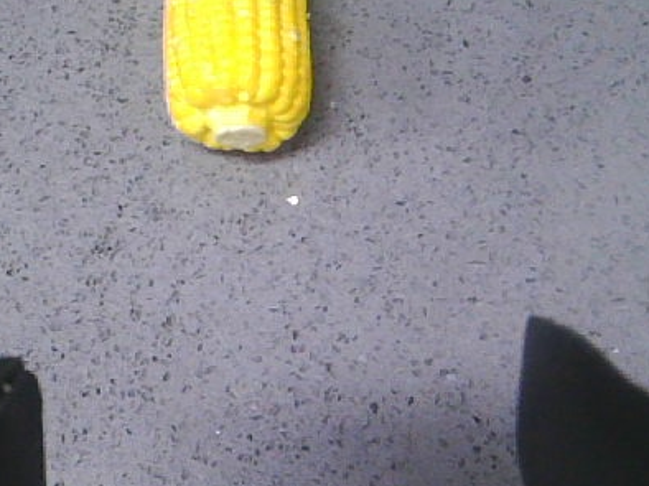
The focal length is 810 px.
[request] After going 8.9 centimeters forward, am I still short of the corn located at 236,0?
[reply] yes
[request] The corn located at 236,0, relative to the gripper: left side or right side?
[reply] That's left.
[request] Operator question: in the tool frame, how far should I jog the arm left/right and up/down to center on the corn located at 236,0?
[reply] Go 1.6 centimeters to the left and 3.4 centimeters up.
